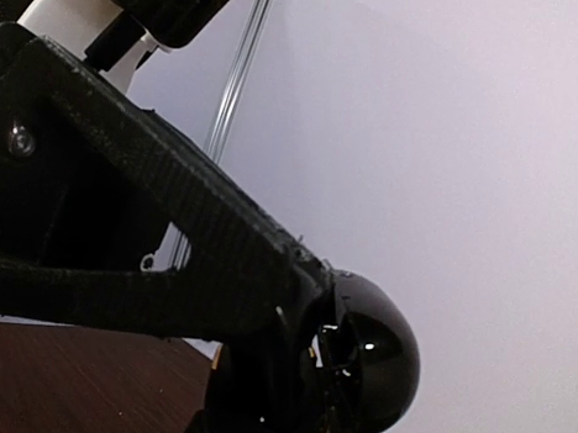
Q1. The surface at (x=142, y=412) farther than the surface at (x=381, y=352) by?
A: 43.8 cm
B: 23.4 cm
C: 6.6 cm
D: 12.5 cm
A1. A

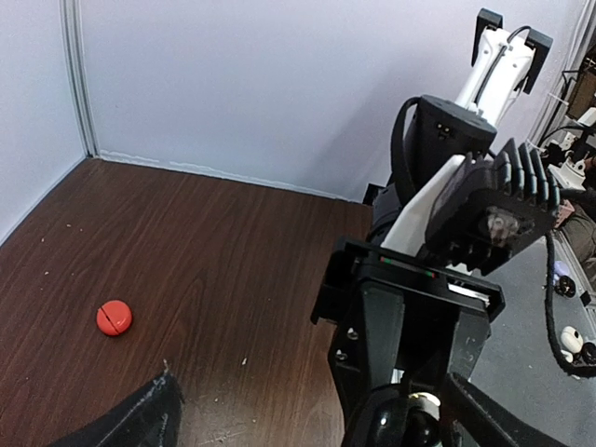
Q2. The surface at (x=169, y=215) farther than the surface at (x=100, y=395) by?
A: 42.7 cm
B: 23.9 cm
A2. B

